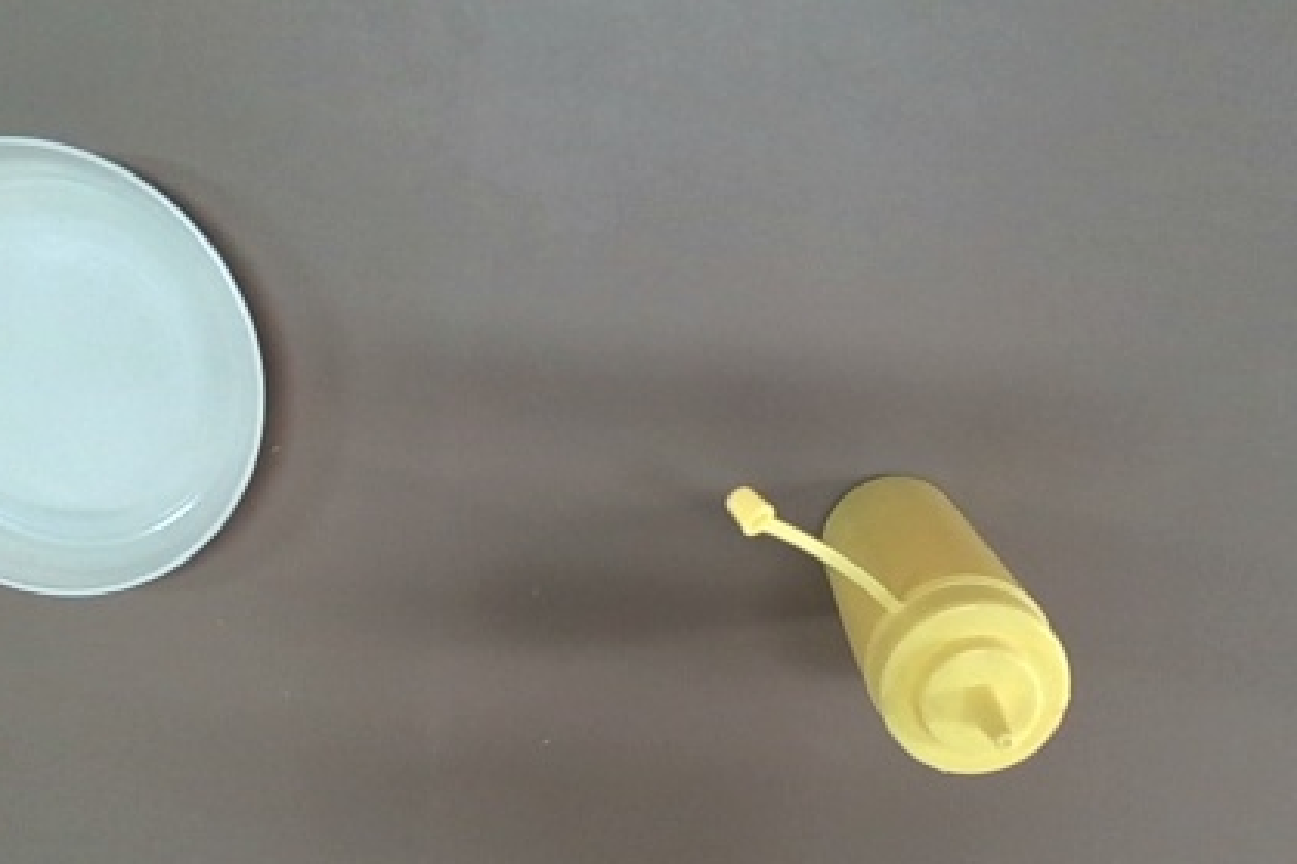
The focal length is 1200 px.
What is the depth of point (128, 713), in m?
0.589
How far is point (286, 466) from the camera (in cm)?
54.6
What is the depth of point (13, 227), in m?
0.513
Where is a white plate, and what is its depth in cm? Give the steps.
Location: (35, 354)
Edges: (40, 144), (40, 589)
Size in pixels = 589 - 144 = 445 px
Physical size ≈ 19.7 cm
Distance = focal length · physical size / size in pixels = 1200 · 19.7 / 445 = 53.1 cm
